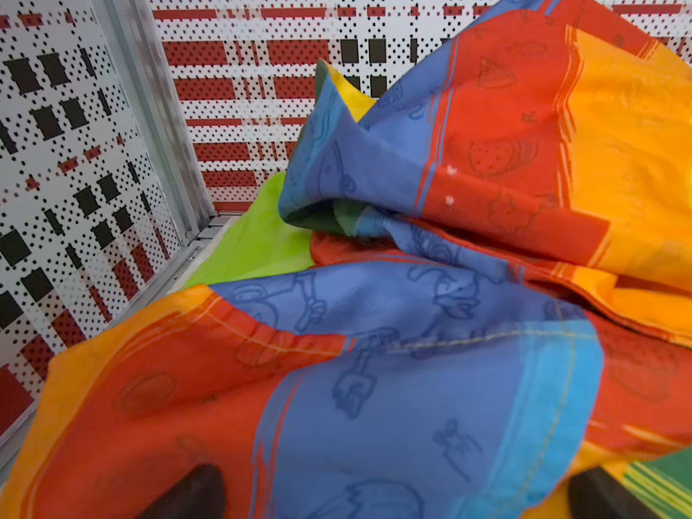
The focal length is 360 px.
Operator: Tell me the distance from the viewpoint to pixel (121,101). No need to be exact.
Robot: 44 centimeters
Operator: Work out how far pixel (74,166) is from the camera's viewpoint. No need to be exact.
Robot: 38 centimeters
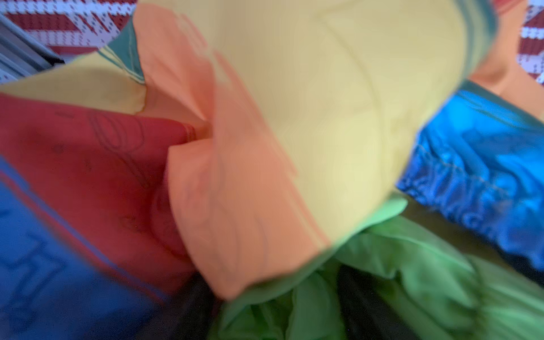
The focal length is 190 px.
Operator: Tell me the distance from the viewpoint to pixel (343,288). No need to be exact.
Robot: 8 centimeters
Operator: Work out how far pixel (211,277) is from the camera's viewpoint. No need to be exact.
Robot: 7 centimeters
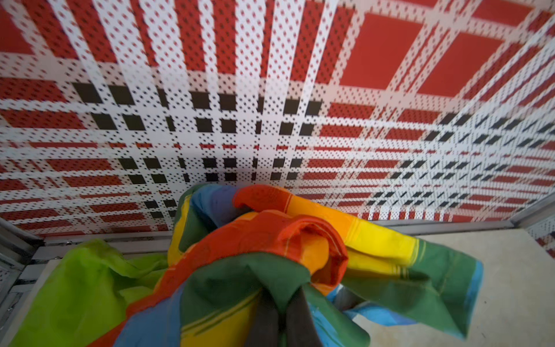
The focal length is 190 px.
Operator: Tell me the distance from the viewpoint to pixel (191,122). No need to be exact.
Robot: 25 centimeters
Operator: Work out how far pixel (106,68) is from the camera's viewpoint. No need to be exact.
Robot: 19 centimeters
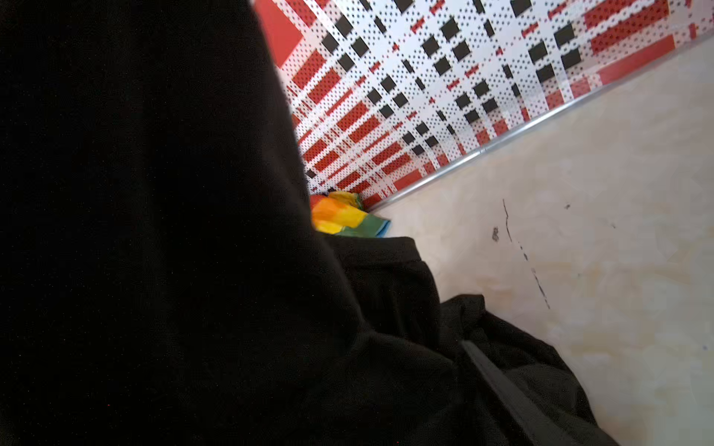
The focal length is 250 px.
Operator: Tell me the distance from the viewpoint to pixel (353,139). No need to be exact.
Robot: 50 centimeters
Operator: Work out how far pixel (532,364) is from the camera's viewpoint. No need to be exact.
Robot: 20 centimeters
